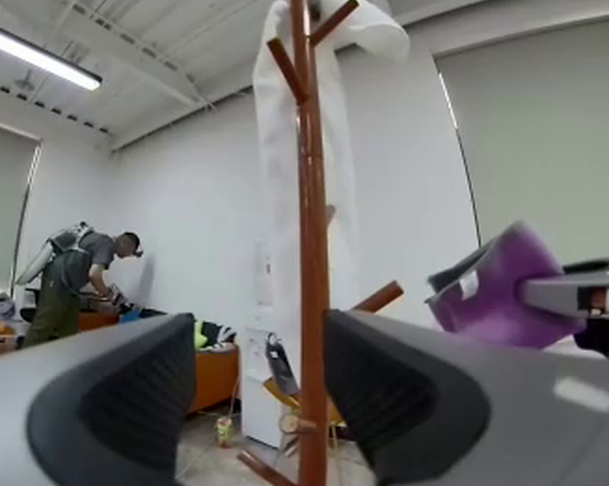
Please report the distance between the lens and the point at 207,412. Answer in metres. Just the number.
1.90
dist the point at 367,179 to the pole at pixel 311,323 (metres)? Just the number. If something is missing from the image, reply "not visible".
1.62
